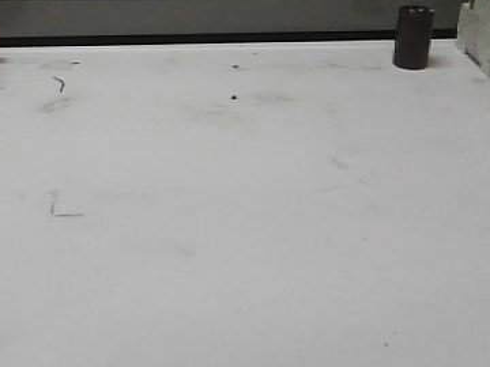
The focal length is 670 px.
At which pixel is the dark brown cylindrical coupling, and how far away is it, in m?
(413, 23), 0.576 m
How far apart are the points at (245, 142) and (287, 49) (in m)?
0.185
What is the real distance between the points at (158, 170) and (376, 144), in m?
0.157
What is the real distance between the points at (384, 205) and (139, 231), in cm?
15.0
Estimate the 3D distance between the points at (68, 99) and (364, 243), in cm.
27.8
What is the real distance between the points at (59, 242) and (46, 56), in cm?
29.1
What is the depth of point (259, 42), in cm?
66.3
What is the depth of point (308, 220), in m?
0.396
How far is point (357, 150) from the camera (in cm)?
47.1
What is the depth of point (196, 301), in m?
0.336
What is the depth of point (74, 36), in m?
0.665
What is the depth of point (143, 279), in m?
0.351
